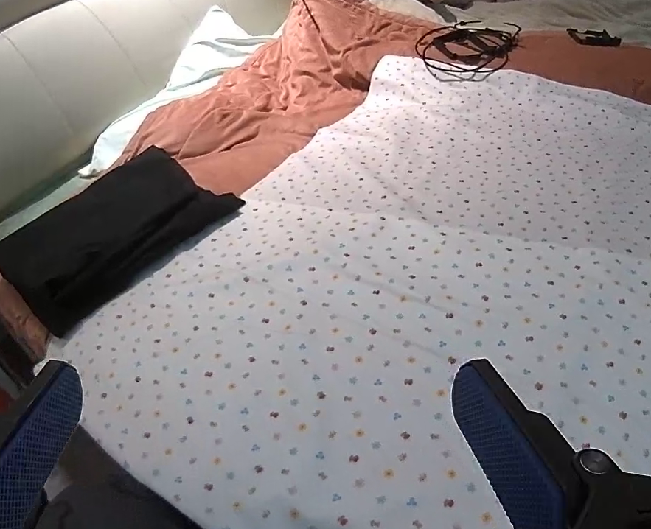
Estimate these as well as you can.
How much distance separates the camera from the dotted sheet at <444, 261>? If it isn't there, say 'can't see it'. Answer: Close to 39.1 cm.
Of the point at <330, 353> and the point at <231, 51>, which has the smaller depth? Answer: I'd say the point at <330, 353>.
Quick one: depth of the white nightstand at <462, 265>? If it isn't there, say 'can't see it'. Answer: can't see it
